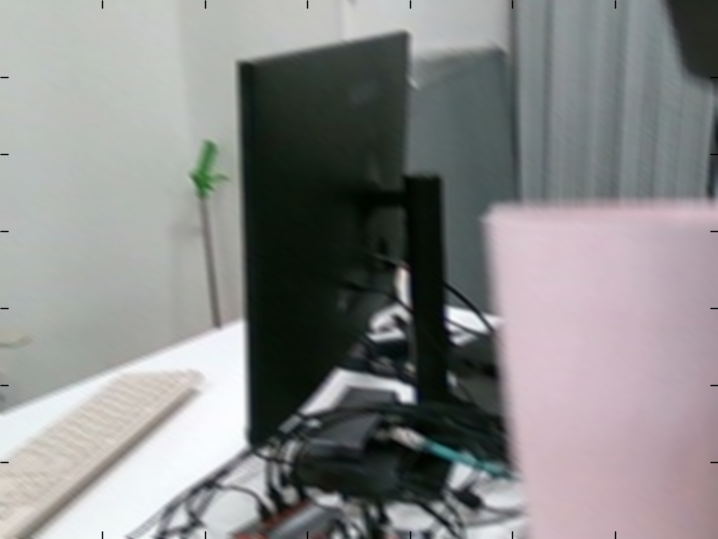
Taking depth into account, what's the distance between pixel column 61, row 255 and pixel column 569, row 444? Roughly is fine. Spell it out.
two hundred forty-three centimetres
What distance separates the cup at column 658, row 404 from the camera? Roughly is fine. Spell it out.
twenty centimetres
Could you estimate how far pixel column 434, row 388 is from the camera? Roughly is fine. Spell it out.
one hundred two centimetres
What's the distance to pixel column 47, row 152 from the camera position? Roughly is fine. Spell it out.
two hundred forty-four centimetres
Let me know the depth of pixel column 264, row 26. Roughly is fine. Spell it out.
two hundred forty-seven centimetres
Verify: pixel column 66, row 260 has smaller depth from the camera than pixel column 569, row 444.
no
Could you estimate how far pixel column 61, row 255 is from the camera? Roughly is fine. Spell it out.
two hundred fifty centimetres
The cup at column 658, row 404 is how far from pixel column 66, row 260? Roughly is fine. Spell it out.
two hundred forty-six centimetres
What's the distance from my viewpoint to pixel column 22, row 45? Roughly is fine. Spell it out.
two hundred thirty-six centimetres
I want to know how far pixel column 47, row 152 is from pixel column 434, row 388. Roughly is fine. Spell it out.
one hundred seventy-two centimetres
